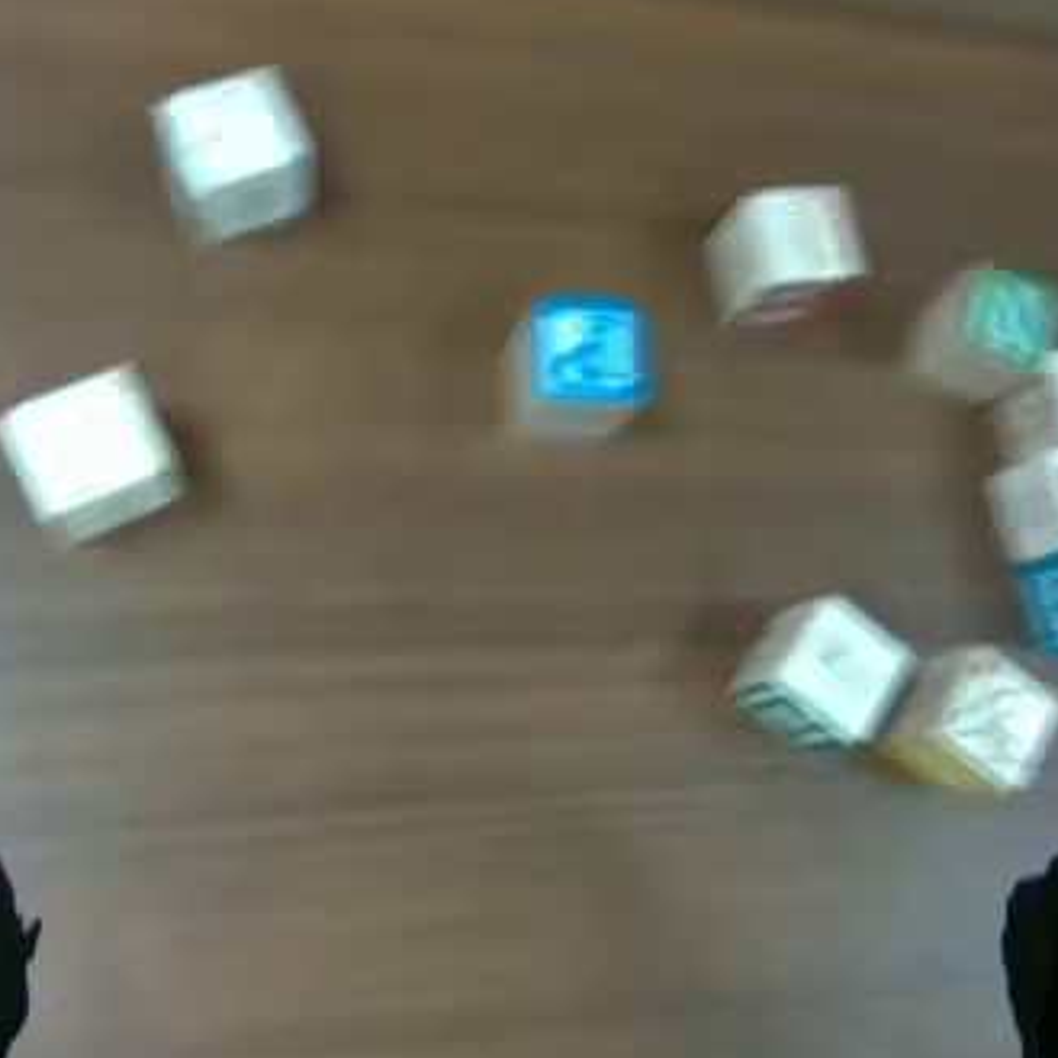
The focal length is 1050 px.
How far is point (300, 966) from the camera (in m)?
0.261
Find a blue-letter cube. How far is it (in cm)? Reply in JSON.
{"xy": [583, 355], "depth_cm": 28.5}
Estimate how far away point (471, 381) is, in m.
0.309
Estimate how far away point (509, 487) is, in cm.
30.3
